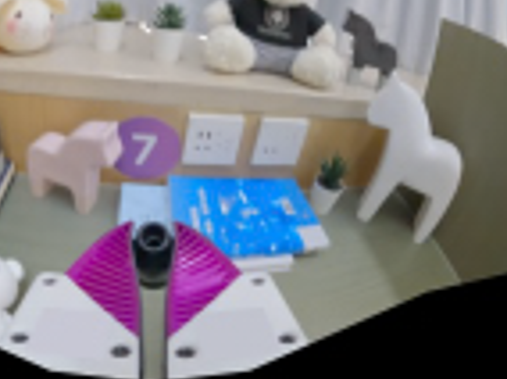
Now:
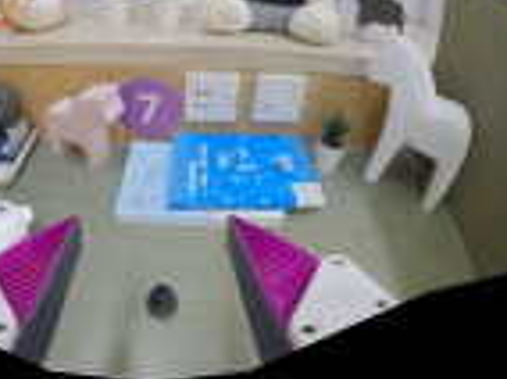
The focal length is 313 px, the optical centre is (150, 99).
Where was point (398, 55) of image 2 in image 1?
[398, 100]
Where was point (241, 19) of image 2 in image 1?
[246, 59]
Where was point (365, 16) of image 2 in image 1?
[360, 59]
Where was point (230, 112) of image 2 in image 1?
[230, 155]
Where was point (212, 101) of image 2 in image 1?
[213, 144]
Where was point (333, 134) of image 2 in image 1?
[333, 176]
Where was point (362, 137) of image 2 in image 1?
[353, 177]
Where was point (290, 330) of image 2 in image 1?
on the gripper
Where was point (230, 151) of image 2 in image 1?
[230, 196]
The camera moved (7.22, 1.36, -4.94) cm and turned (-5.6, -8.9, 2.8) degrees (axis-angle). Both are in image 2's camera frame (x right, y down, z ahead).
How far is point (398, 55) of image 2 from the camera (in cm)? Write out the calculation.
In image 1: (398, 100)
Lens distortion: too large to triangulate
Estimated depth ≈ 36.0 cm
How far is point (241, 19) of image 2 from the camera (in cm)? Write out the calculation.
In image 1: (246, 59)
Lens distortion: small
With the camera's turn undone = (246, 59) rotated by (5.6, 8.9, -2.8) degrees = (302, 17)
Disparity in x = 302 - 241 = 61 px
Pixels from centre = 302 - 150 = 152 px
Depth = (focal length * move right - pixels from centre * move ahead) / disparity = (313 * 7.22 - 152 * (-4.94)) / 61 = (2259.86 - (-750.88)) / 61 = 3010.74 / 61 = 49.4 cm
